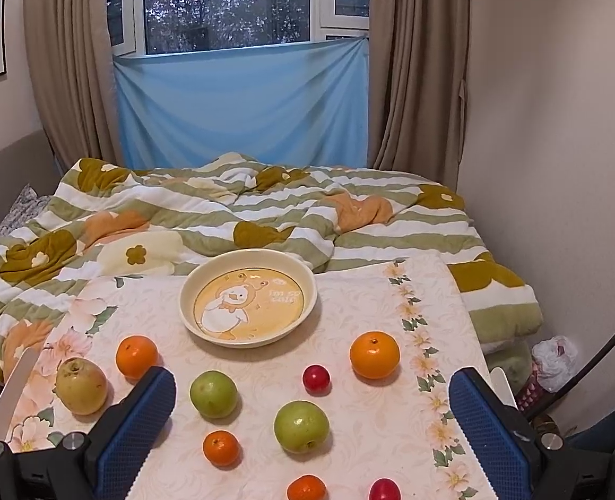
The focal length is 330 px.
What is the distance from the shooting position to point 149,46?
4.343ft

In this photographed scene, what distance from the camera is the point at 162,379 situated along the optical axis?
0.317 ft

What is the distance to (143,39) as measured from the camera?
129.3 cm

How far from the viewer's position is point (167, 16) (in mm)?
1246

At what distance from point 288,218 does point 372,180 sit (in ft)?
1.563

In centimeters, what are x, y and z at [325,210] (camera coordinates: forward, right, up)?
(100.1, 5.5, 12.2)

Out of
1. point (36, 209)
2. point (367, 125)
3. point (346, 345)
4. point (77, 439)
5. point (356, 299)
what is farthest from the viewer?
point (367, 125)

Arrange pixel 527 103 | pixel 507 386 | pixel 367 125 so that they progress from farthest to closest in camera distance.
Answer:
pixel 367 125 > pixel 527 103 > pixel 507 386

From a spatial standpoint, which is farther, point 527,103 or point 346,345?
point 527,103

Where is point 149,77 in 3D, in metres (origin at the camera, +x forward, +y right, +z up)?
(1.398, -0.822, 0.928)

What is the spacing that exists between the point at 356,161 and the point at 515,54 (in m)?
1.025

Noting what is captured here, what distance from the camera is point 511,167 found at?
0.969 metres

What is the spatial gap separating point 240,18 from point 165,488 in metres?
1.753

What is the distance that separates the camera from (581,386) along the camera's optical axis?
1.864 ft

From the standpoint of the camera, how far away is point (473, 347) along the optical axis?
0.384 metres

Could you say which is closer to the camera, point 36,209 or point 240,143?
point 36,209

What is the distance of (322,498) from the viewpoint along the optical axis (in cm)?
23.0

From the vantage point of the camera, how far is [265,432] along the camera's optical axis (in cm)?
30.9

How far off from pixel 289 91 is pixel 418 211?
91.0cm

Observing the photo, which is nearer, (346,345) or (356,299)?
(346,345)

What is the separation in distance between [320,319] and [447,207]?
0.880 metres

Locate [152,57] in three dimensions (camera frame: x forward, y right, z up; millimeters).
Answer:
(1341, -802, 1024)

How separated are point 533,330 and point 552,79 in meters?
0.735
